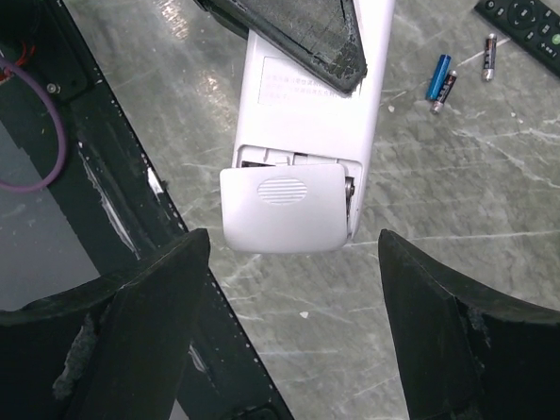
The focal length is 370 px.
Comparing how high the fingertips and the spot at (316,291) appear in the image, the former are higher.
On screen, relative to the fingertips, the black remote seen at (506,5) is higher.
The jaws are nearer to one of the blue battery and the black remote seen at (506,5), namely the blue battery.
